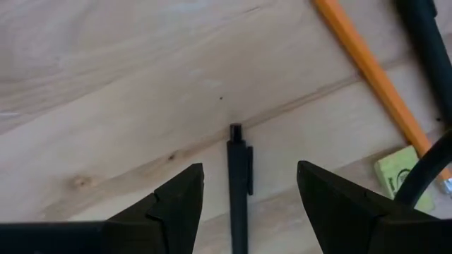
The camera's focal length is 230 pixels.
Suppose the gripper grabbed at its current spot and missed the yellow-green eraser; from the camera's view, was the miss to the right or left of the yellow-green eraser?
(a) right
(b) left
Answer:
(b)
Does the yellow-green eraser fall inside the right half of the frame?
(a) yes
(b) no
Answer:
(a)
